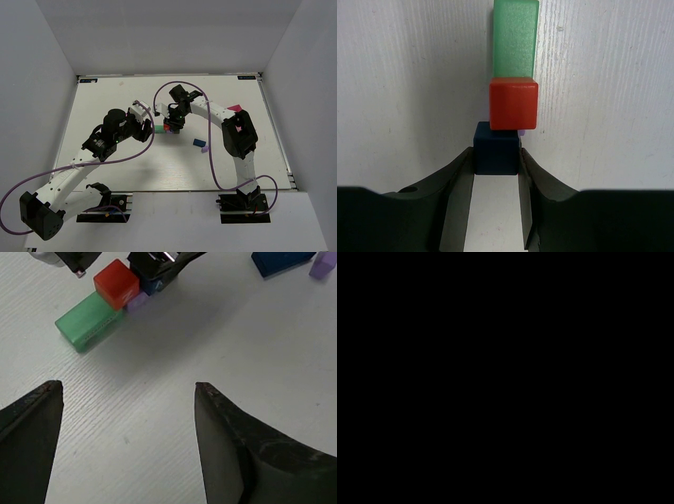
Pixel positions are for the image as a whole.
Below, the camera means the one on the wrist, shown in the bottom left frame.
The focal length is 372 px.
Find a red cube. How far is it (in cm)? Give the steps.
Pixel: (117, 285)
Edge pixels: (102, 270), (132, 299)
Size in pixels = √((132 − 102)² + (299 − 270)²) = 42 px
Real size ≈ 3.8 cm
Depth = focal length × real size ÷ size in pixels = 372 × 3.8 ÷ 42 = 33.7 cm
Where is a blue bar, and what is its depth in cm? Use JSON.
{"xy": [283, 253], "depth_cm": 38.5}
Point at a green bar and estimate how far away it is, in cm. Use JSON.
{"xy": [89, 320], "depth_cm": 35.0}
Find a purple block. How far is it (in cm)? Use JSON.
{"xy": [327, 258], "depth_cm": 36.8}
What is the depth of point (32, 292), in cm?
38.6
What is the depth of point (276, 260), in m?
0.384
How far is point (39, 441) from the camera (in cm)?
11.6
